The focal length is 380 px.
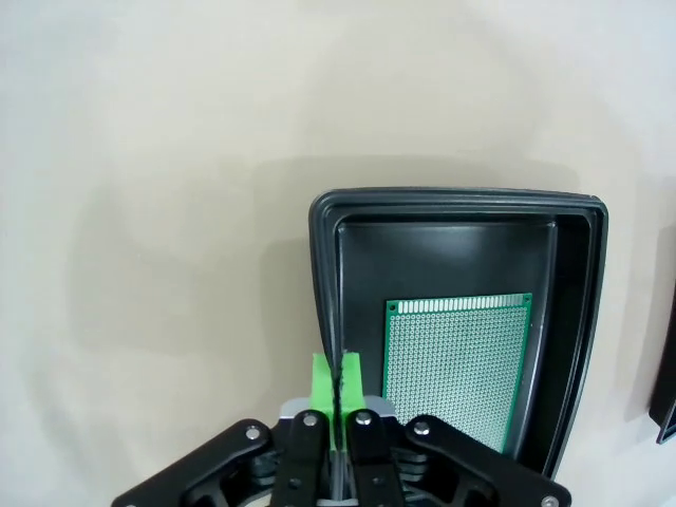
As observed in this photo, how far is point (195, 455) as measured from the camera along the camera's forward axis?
0.275 ft

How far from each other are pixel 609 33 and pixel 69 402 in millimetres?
393

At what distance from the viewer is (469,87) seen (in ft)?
0.534

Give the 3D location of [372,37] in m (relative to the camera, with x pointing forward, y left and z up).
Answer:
(0.154, -0.015, 0.101)

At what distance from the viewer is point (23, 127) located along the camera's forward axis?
13.9 cm

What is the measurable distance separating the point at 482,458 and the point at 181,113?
171mm

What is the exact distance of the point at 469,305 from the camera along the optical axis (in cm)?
16.7

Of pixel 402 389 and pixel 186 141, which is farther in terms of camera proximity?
pixel 402 389

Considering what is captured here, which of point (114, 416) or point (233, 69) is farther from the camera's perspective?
point (114, 416)

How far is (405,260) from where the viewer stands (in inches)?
6.32

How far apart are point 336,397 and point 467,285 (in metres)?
0.079

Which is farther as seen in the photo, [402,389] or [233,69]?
[402,389]

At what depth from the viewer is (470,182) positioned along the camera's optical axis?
17.1 centimetres

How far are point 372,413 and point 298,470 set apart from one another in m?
0.031

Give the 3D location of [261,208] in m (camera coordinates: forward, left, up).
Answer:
(0.163, 0.034, 0.022)

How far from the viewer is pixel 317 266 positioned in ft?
0.425

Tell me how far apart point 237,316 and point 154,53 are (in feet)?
0.424

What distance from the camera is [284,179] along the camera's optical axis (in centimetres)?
16.2

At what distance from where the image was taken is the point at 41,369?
0.162m

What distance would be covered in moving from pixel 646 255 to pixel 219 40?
0.918 ft

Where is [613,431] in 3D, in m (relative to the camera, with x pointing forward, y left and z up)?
(0.222, -0.216, -0.136)
